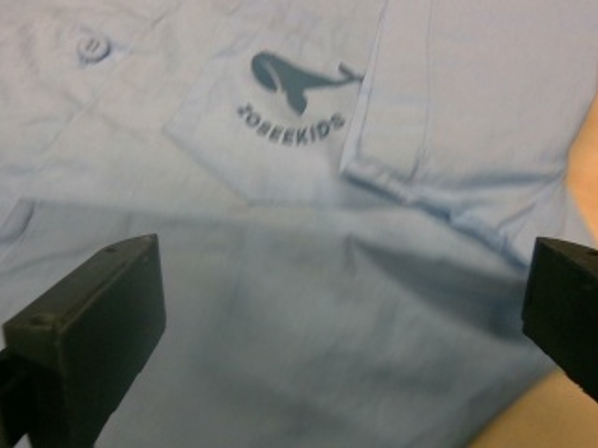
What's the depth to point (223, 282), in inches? 4.8 in
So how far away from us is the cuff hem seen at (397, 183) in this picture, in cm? 13.8 cm
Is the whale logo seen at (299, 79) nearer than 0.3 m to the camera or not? yes
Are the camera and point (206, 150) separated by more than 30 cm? no
